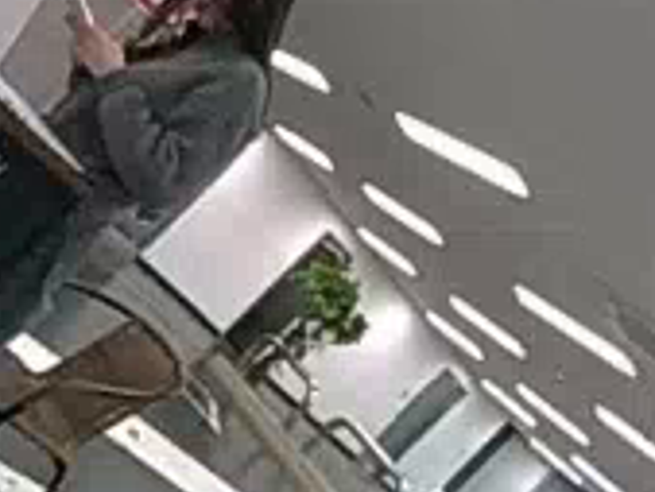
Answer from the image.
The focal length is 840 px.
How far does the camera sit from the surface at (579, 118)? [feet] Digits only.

13.4

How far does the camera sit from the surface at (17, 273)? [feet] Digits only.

4.6

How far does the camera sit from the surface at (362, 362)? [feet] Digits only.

22.4

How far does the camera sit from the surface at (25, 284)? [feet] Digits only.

4.6

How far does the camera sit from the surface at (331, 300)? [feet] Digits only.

21.6

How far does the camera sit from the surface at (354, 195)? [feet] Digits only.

22.3

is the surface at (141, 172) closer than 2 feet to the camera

no

